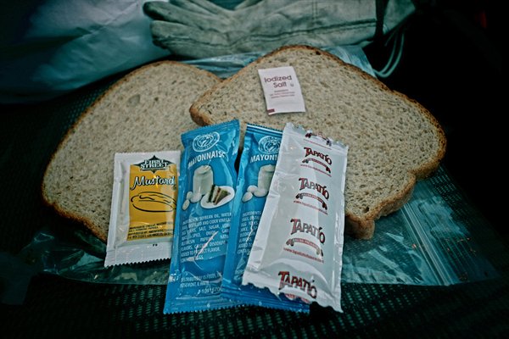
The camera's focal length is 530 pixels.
The true width of the mustard packet at pixel (142, 207) is 35 mm.
The length of the blue mayonnaise packet at pixel (203, 218) is about 94 mm.
The maximum extent of the white hot sauce packet at pixel (303, 221) is roughly 77 mm.
The physical width of the white hot sauce packet at pixel (303, 221) comes out to 40 mm.
In camera coordinates, the white hot sauce packet at pixel (303, 221) has a depth of 250 mm.
From the image, the width of the slice of bread at pixel (345, 119) is estimated at 129 mm.
